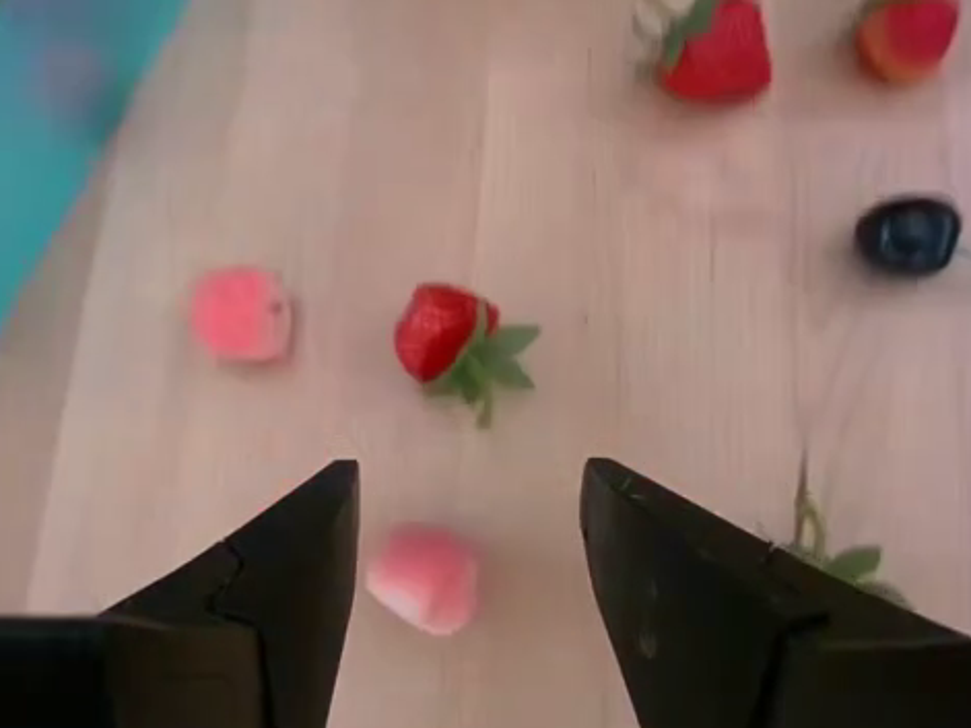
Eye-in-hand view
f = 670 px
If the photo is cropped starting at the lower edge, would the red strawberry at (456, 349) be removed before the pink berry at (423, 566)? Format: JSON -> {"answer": "no"}
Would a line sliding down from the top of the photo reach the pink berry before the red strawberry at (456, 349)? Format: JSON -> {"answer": "no"}
